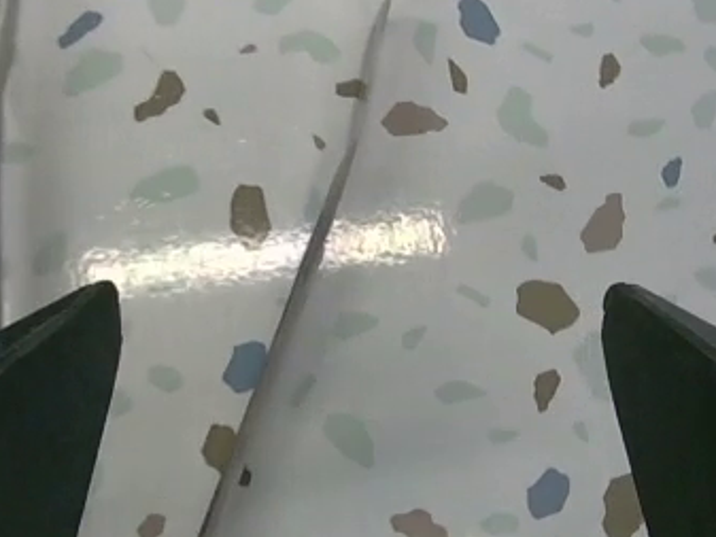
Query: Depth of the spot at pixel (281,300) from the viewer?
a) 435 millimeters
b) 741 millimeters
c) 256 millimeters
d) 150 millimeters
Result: c
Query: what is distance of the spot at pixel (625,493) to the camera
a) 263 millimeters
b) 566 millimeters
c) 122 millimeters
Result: a
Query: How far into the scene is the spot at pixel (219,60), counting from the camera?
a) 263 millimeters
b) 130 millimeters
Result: a
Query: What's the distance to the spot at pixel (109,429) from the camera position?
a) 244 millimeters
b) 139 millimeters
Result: a
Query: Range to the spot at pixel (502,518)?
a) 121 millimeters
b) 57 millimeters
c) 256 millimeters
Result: c
